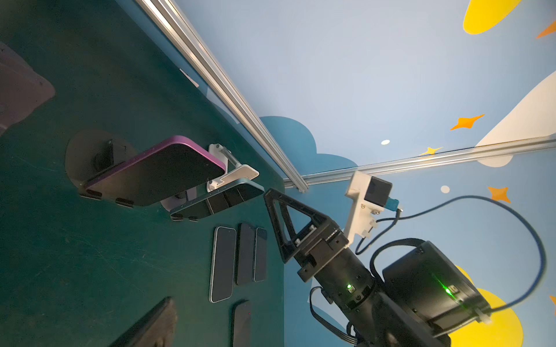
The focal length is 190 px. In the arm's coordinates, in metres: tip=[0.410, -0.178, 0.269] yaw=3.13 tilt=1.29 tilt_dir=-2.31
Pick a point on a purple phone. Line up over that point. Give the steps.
Purple phone: pixel (176, 165)
Where the gripper would land: (34, 288)
Offset right in the image ≈ 0.025 m
Offset up in the image ≈ 0.105 m
Image right, in the arm's axes = (cos(yaw), sin(yaw)) = (cos(3.13), sin(3.13)) = (-1.000, 0.012)
Image up, in the arm's axes = (-sin(yaw), cos(yaw)) = (-0.012, -1.000)
Move = offset right × image right + offset up × image up = 0.025 × (-1.000, 0.012) + 0.105 × (-0.012, -1.000) = (-0.026, -0.105) m
New position = tip + move = (0.410, -0.178) + (-0.026, -0.105) = (0.384, -0.283) m
Length of the move = √((-0.026)² + (-0.105)²) = 0.108 m
Lined up before the move (within 0.02 m)? 0.108 ≥ 0.02, so no
